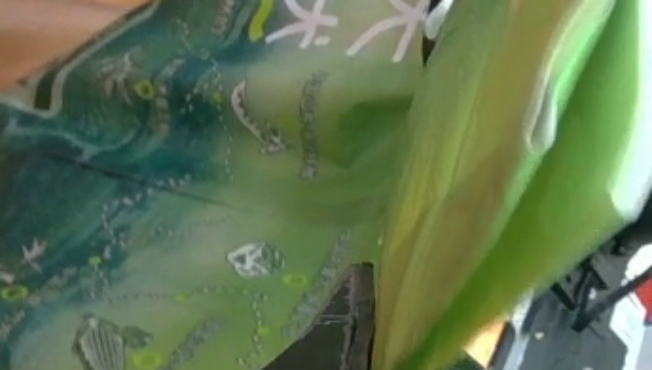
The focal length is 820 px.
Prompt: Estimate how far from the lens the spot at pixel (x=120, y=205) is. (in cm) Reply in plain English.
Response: I'd say 21.9 centimeters.

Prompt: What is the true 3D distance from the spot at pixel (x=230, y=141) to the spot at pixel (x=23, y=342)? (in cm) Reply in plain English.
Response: Just about 7.4 centimeters.

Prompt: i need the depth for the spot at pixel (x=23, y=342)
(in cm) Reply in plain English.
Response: I'd say 18.4 centimeters.

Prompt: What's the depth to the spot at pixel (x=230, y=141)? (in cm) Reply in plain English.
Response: Close to 22.6 centimeters.

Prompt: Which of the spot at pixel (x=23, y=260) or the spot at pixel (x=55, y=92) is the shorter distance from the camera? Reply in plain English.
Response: I'd say the spot at pixel (x=23, y=260).

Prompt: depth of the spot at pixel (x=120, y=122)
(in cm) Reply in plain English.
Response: About 24.3 centimeters.

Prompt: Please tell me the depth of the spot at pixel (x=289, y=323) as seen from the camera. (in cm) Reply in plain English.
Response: 17.9 centimeters, roughly.

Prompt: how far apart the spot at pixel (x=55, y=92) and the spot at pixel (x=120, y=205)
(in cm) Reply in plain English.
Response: Roughly 5.7 centimeters in a straight line.

